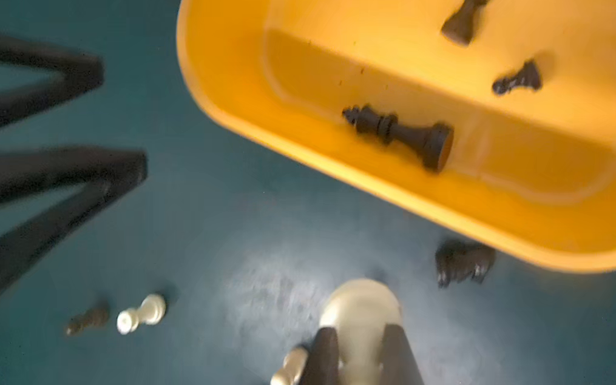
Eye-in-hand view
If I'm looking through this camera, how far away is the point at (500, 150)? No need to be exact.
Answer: ~0.21 meters
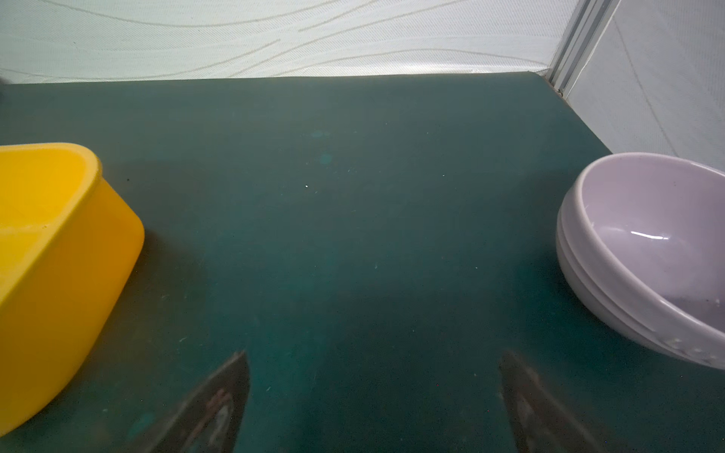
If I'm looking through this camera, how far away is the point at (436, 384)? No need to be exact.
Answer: ~0.15 meters
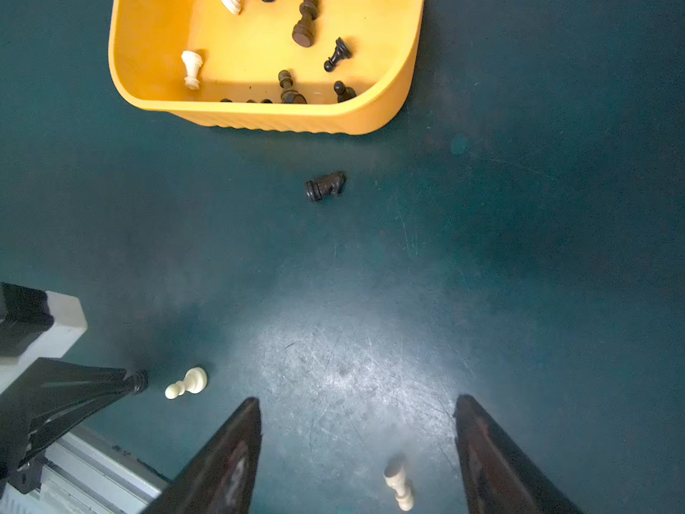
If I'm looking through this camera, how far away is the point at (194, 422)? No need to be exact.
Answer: ~0.28 meters
